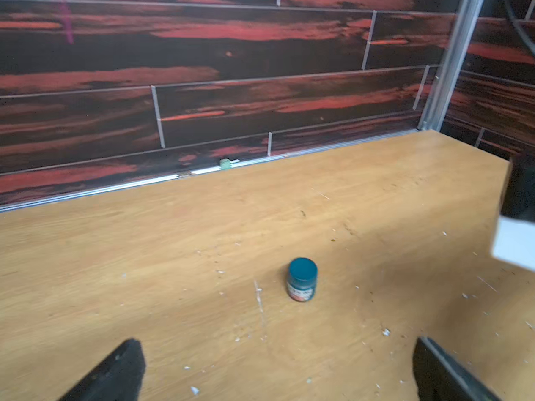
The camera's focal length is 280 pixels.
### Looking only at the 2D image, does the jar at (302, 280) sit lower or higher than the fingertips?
higher

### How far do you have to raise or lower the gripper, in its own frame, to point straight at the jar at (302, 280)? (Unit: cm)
13 cm down

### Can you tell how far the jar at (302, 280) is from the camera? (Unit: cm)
30 cm

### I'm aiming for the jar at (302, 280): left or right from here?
right

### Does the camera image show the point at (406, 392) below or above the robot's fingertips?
below

